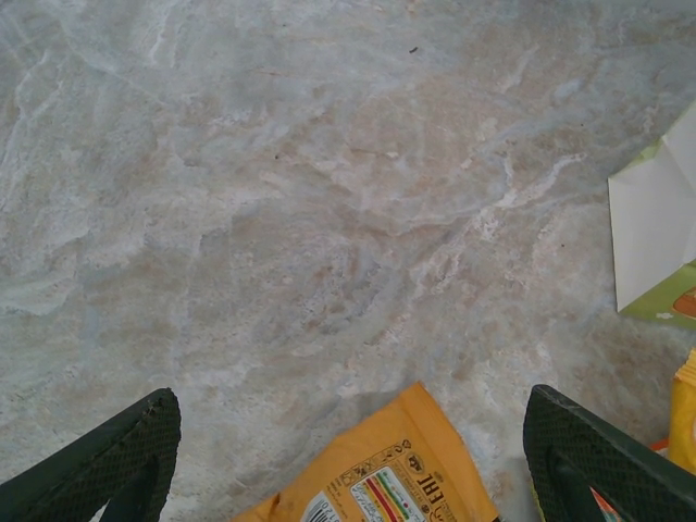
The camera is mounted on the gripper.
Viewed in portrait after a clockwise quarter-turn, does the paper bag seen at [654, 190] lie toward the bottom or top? Bottom
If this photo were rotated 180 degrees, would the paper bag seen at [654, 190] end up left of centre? Yes
